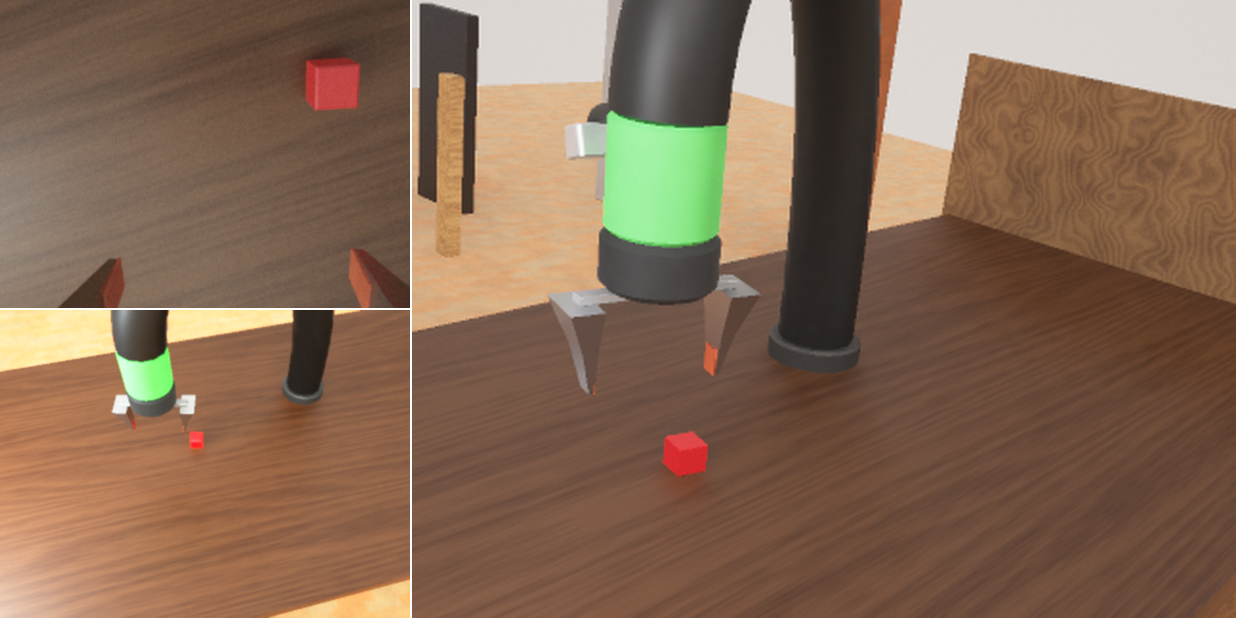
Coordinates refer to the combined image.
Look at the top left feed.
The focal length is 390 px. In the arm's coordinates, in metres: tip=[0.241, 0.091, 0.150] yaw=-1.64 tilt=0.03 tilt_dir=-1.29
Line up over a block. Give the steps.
Block: at (332, 83)
Where the gripper would land: (228, 160)
Offset right in the picture ≈ 0.057 m
Offset up in the picture ≈ 0.051 m
Picture right, in the arm's axes = (cos(yaw), sin(yaw)) = (cos(-1.64), sin(-1.64)) = (-0.069, -0.998)
Picture up, in the arm's axes = (-sin(yaw), cos(yaw)) = (0.998, -0.069)
Move = offset right × picture right + offset up × picture up = 0.057 × (-0.069, -0.998) + 0.051 × (0.998, -0.069) = (0.047, -0.060) m
Target = tip + move = (0.241, 0.091) + (0.047, -0.060) = (0.288, 0.031) m
Distance to move = √(0.047² + (-0.060)²) = 0.076 m
Lined up already (within 0.02 m)? 0.076 ≥ 0.02, so no
